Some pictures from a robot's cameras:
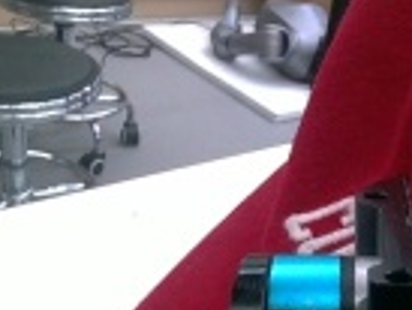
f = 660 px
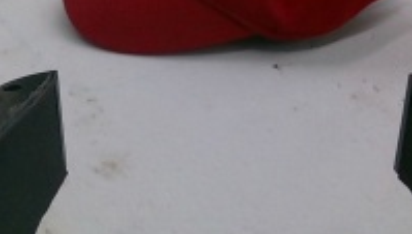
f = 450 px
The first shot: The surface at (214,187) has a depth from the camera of 56.7 cm.
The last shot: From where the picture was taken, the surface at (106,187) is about 20.1 cm away.
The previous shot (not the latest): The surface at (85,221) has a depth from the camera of 49.9 cm.
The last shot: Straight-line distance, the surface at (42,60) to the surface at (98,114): 7.3 cm.
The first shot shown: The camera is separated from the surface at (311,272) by 8.3 cm.
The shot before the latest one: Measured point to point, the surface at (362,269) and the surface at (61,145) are 172.7 cm apart.
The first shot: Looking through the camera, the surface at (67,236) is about 48.1 cm away.
